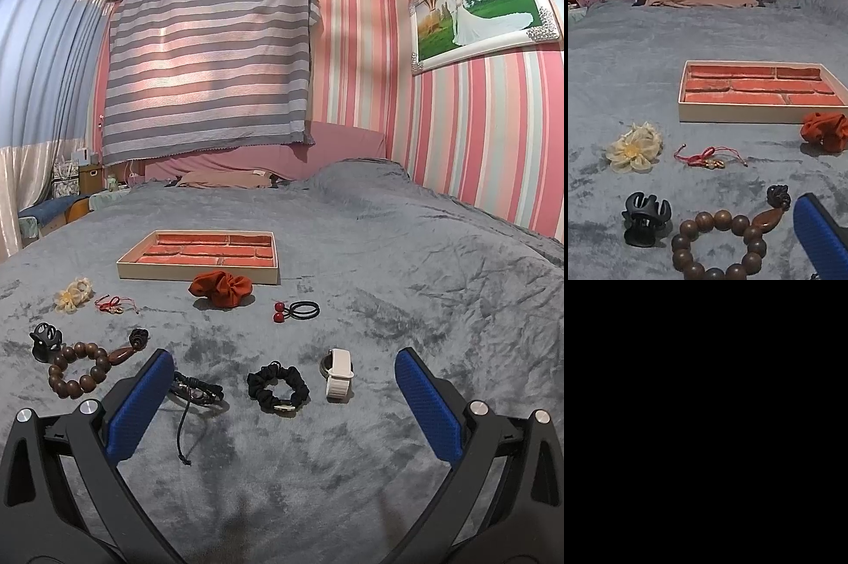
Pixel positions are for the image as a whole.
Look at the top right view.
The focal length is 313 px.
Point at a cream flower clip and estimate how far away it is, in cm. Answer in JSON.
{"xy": [635, 147], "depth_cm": 42.3}
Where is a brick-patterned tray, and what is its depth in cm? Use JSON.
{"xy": [770, 114], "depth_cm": 49.9}
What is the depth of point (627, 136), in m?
0.45
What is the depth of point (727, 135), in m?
0.48
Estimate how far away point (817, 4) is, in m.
1.54
